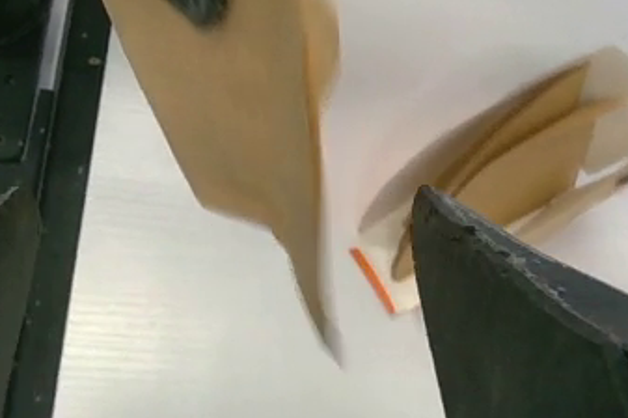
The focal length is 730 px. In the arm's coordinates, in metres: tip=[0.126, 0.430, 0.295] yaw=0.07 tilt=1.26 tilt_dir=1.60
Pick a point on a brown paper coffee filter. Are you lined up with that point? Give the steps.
Brown paper coffee filter: at (232, 86)
Spot straight below the gripper: (161, 332)
Error right in the picture ≈ 0.002 m
Error up in the picture ≈ 0.027 m
Picture right, in the arm's axes = (cos(yaw), sin(yaw)) = (cos(0.07), sin(0.07)) = (0.998, 0.070)
Picture up, in the arm's axes = (-sin(yaw), cos(yaw)) = (-0.070, 0.998)
Move = error right × picture right + error up × picture up = 0.002 × (0.998, 0.070) + 0.027 × (-0.070, 0.998) = (0.000, 0.027) m
New position = tip + move = (0.126, 0.430) + (0.000, 0.027) = (0.126, 0.457) m
Distance to move = √(0.000² + 0.027²) = 0.027 m
Lined up (within 0.02 m)? 0.027 ≥ 0.02, so no
